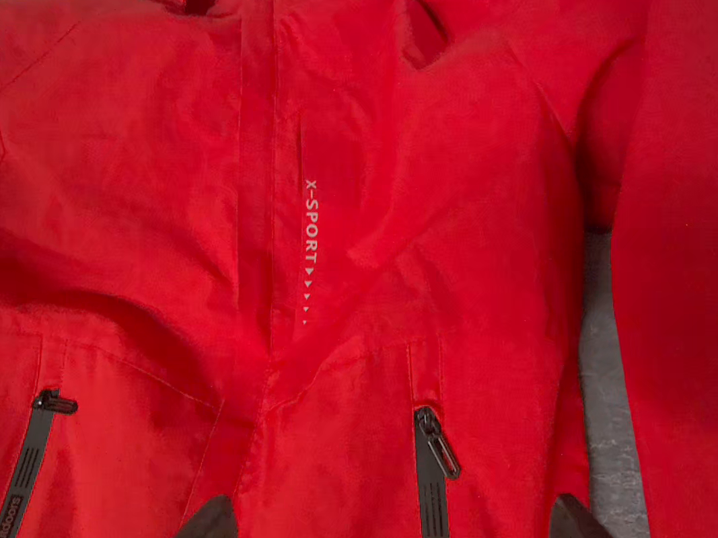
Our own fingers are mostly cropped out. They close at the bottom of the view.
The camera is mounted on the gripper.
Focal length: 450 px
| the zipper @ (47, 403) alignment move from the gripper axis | Left 25cm, down 13cm |
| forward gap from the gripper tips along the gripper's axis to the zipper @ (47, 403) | 19cm |
